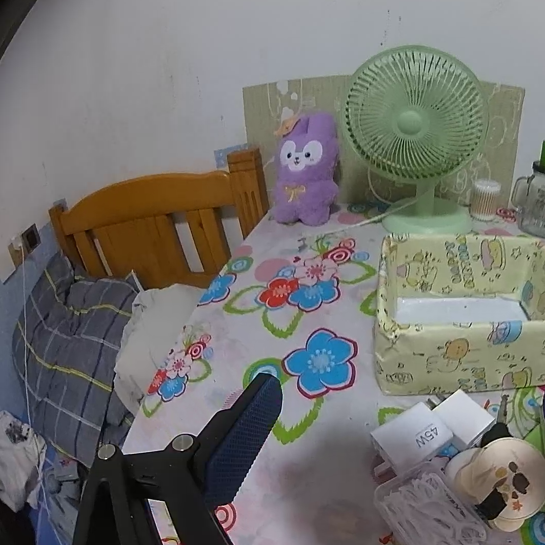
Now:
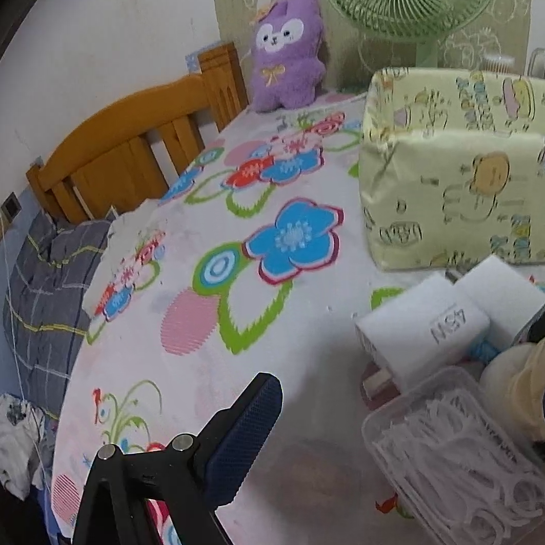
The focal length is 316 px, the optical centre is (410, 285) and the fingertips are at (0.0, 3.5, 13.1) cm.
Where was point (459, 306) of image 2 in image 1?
[434, 425]
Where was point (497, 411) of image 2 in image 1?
[454, 487]
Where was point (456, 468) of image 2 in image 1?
[428, 518]
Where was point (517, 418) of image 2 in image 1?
[464, 491]
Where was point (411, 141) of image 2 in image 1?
[408, 334]
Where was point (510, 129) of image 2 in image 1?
[485, 278]
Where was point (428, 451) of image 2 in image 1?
[412, 508]
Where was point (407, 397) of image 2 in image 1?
[400, 477]
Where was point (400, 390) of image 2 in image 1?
[396, 473]
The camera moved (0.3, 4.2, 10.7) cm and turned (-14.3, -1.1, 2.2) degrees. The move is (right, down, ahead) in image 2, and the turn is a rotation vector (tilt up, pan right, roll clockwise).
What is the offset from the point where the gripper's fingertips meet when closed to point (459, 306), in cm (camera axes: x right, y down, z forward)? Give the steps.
In image 1: (434, 425)
Lens distortion: too large to triangulate
Depth by eye ≈ 16.3 cm
Right of the camera = (x − centre x) × depth / focal length = (459 − 410) × 16.3 / 316 = 2.5 cm
Down from the camera = (y − centre y) × depth / focal length = (306 − 285) × 16.3 / 316 = 1.1 cm
Offset = (right, down, depth) − fingertips = (2.5, 1.1, 16.3) − (0.0, 3.5, 13.1) = (2.5, -2.4, 3.2) cm
Would closing now pinch that exact spot? no
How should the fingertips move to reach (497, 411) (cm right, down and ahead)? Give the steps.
In image 1: (454, 487)
Lens distortion: too large to triangulate
Depth by eye ≈ 13.0 cm
Right of the camera ≈ 3.9 cm
Down from the camera ≈ 5.6 cm
Offset = (right, down, depth) − fingertips = (3.9, 5.6, 13.0) − (0.0, 3.5, 13.1) = (3.9, 2.1, -0.1) cm
Would closing now pinch that exact spot? no
